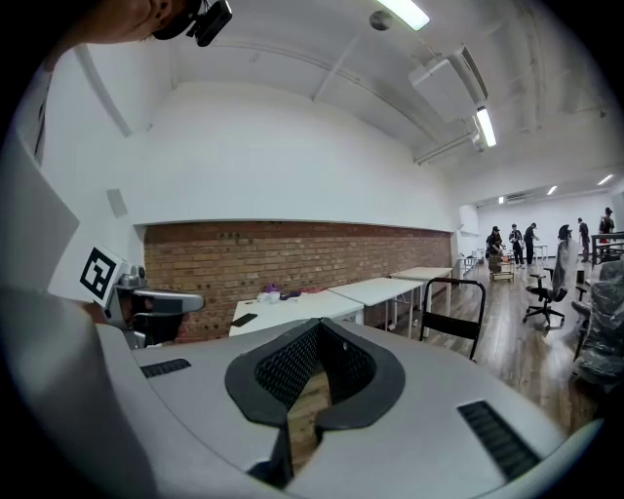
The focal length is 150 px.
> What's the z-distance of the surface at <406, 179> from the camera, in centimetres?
The surface at <406, 179> sits about 203.5 centimetres away.
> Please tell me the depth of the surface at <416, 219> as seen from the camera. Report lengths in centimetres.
I'd say 206.1 centimetres.
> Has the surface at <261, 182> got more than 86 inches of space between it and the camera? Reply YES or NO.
NO
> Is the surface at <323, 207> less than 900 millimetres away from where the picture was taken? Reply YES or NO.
NO
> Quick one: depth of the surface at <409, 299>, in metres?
1.362 metres.
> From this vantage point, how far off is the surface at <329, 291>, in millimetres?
About 1308 millimetres.
